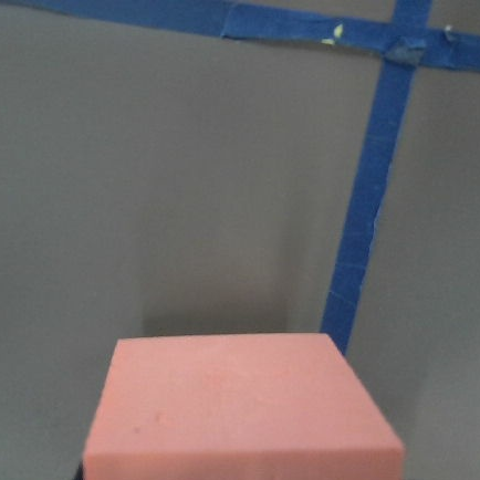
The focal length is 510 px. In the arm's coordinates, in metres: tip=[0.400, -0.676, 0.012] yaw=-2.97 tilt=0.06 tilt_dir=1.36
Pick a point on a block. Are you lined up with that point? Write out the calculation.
Block: at (254, 431)
Going straight down, the gripper lands at: (223, 432)
Error right in the image ≈ 0.004 m
Error up in the image ≈ 0.034 m
Image right, in the arm's axes = (cos(yaw), sin(yaw)) = (cos(-2.97), sin(-2.97)) = (-0.985, -0.171)
Image up, in the arm's axes = (-sin(yaw), cos(yaw)) = (0.171, -0.985)
Move = error right × image right + error up × image up = 0.004 × (-0.985, -0.171) + 0.034 × (0.171, -0.985) = (0.002, -0.034) m
Target = tip + move = (0.400, -0.676) + (0.002, -0.034) = (0.402, -0.710) m
Distance to move = √(0.002² + (-0.034)²) = 0.034 m
Lined up (within 0.02 m)? 0.034 ≥ 0.02, so no
